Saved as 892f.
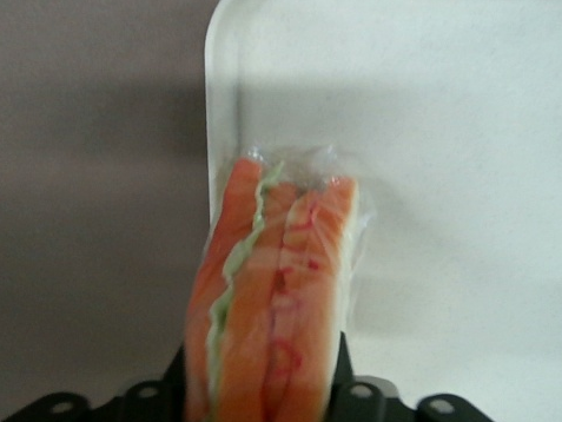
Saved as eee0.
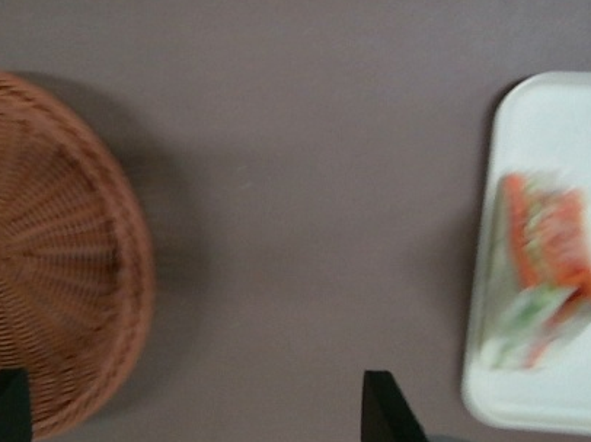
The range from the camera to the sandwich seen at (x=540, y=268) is 37 centimeters.
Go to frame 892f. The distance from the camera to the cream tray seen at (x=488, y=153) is 17 centimeters.
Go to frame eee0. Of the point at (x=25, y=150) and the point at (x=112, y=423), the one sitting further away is the point at (x=112, y=423).
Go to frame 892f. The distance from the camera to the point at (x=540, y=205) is 18 centimeters.
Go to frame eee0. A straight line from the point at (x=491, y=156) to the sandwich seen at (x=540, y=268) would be 9 centimeters long.
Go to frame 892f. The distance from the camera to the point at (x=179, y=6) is 18 centimeters.
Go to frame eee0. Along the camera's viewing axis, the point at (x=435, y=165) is 42 centimeters out.
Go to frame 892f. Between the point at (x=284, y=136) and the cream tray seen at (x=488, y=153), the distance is 8 centimeters.
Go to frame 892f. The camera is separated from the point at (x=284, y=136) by 19 centimeters.
